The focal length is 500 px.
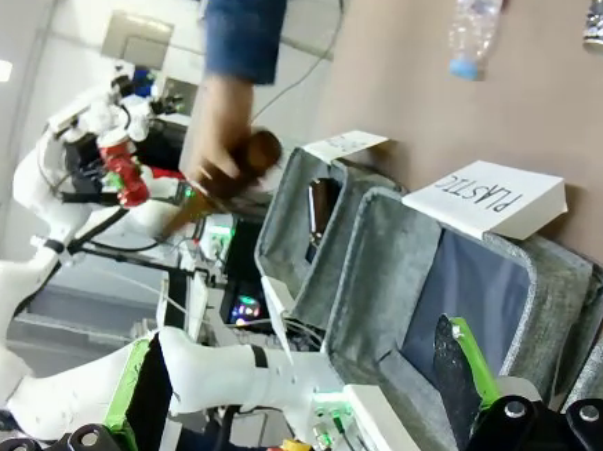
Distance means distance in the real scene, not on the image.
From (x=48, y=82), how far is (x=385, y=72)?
19.186ft

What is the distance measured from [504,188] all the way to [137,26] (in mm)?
6199

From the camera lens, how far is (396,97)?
72.0 cm

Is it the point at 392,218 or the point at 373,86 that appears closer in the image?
the point at 392,218

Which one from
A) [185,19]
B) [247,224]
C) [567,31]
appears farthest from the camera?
[185,19]

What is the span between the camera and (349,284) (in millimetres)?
582

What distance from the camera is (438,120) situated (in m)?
0.614

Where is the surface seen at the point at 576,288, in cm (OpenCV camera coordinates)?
(20.4, 4.7, 33.3)

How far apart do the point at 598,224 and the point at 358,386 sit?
29.5 centimetres

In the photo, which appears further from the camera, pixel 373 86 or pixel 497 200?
pixel 373 86

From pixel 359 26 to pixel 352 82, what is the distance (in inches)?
4.70

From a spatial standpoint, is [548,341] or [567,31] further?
[567,31]

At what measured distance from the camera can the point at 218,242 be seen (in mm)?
1972

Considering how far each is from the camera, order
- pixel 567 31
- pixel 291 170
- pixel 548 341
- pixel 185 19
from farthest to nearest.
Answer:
1. pixel 185 19
2. pixel 291 170
3. pixel 567 31
4. pixel 548 341

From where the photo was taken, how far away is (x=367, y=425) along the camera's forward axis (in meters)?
0.464

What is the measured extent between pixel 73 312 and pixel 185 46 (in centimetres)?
348.8

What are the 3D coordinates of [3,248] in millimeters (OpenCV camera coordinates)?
(-3667, 295, 5436)

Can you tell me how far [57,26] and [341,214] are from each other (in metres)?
6.100

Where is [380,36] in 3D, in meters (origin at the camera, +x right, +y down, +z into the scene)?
(0.136, -0.321, 0.808)

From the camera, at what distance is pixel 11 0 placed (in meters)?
3.799

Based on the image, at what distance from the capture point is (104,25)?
5524mm

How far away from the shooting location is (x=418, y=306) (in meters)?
0.579

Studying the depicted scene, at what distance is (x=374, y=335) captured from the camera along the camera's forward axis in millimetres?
602
